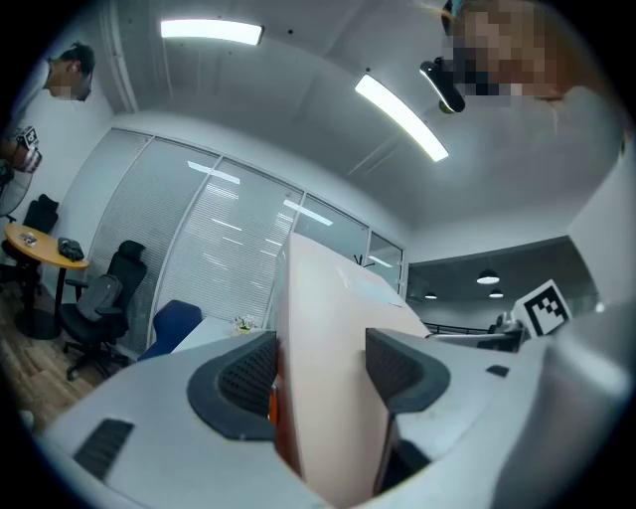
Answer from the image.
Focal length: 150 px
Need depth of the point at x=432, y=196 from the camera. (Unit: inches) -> Close to 92.7 inches.
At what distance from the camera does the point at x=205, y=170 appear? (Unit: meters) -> About 1.252 meters.
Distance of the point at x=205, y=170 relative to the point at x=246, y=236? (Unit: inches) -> About 35.1 inches, straight-line.
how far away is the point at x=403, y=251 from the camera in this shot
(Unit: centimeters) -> It's 245.1 centimeters away.
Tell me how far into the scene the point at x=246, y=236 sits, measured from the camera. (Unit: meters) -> Its depth is about 1.384 meters.
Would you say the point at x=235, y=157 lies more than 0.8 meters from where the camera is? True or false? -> true
